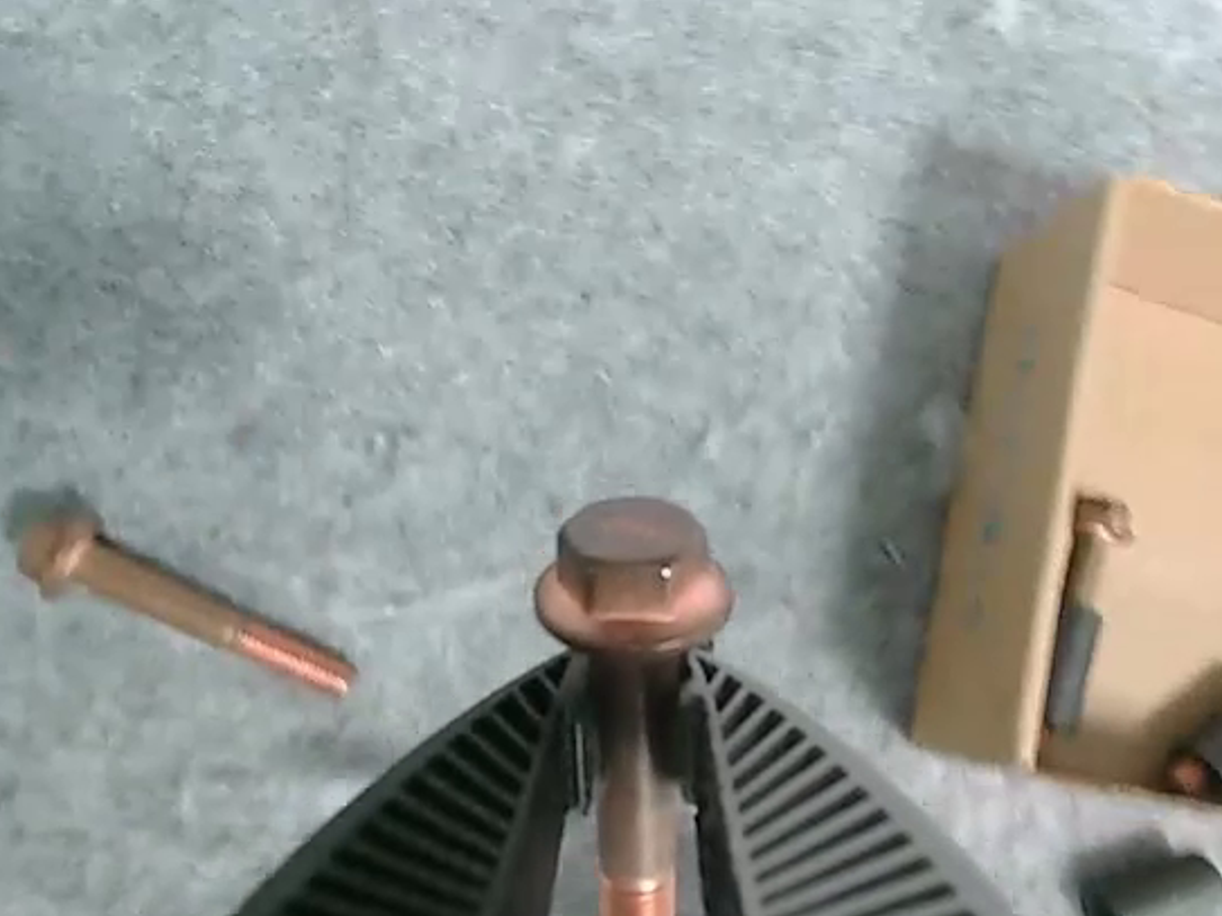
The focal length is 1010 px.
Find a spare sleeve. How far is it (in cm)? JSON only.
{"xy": [1151, 892], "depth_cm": 27.4}
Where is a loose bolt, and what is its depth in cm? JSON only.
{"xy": [176, 615], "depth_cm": 22.7}
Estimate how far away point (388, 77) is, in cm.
26.2
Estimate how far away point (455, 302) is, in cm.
25.9
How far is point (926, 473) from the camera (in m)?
0.282
